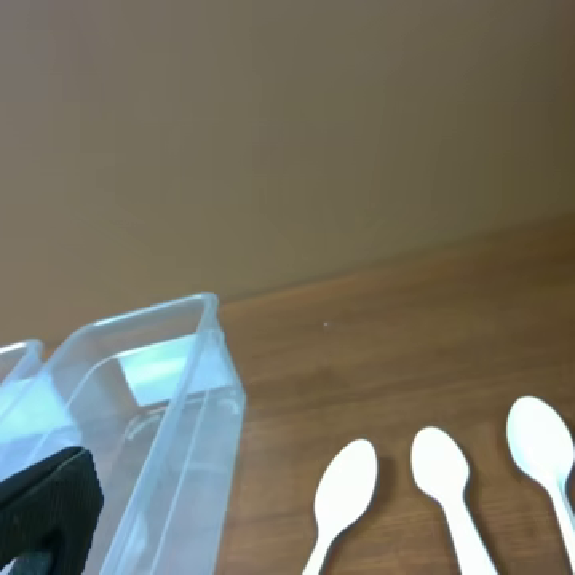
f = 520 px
Is the spoon at pixel x=438, y=457 rightward of where the gripper currently is? Yes or no? Yes.
From the tips of the fingers, how far forward along the approach axis is the spoon at pixel x=438, y=457? [inches] Approx. 7.2 inches.
